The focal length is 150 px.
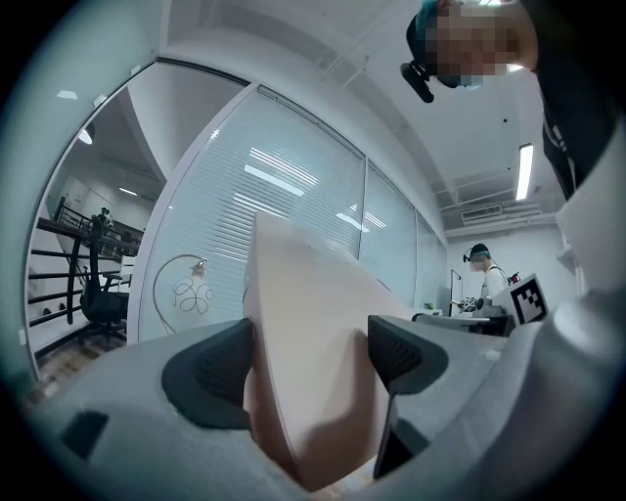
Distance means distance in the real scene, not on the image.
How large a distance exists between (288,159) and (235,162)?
31.8 centimetres

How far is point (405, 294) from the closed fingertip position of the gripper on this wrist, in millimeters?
1628

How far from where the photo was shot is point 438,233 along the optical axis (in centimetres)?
251.7

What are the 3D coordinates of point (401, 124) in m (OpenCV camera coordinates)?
(1.365, -1.907, 1.686)

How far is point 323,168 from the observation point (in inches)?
37.79

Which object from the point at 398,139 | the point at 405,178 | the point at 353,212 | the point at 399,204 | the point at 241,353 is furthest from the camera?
the point at 398,139

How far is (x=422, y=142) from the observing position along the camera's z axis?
5.668ft

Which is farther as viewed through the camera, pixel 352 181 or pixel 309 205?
pixel 352 181

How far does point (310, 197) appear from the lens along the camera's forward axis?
2.850 feet

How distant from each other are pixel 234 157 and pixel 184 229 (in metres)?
0.43

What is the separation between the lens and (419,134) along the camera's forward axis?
1624 millimetres

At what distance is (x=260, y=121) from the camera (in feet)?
2.40

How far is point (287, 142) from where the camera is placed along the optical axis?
82.2cm

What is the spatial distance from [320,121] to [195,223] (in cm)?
117.7

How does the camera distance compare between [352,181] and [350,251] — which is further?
[352,181]

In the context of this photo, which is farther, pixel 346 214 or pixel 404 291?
pixel 404 291

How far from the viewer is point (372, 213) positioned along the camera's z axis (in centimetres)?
118.4

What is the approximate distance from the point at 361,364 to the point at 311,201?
87.1 centimetres

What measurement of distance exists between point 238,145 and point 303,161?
409 millimetres

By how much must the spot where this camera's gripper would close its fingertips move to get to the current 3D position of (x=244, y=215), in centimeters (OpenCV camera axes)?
(-33.3, -20.4, 53.9)

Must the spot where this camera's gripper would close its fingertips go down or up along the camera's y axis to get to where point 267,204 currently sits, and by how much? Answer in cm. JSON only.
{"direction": "up", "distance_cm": 27.1}

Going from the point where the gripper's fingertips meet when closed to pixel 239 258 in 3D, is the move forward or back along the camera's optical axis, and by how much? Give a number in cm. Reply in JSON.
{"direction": "forward", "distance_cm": 50.9}

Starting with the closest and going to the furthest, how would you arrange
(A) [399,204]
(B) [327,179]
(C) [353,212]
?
1. (B) [327,179]
2. (C) [353,212]
3. (A) [399,204]

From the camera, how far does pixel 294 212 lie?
79.9cm

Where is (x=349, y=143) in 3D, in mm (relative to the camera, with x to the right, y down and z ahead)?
(324, -933, 1139)

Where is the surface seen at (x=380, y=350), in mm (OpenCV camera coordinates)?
(38, 58, 69)

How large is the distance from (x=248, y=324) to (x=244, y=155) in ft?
2.83
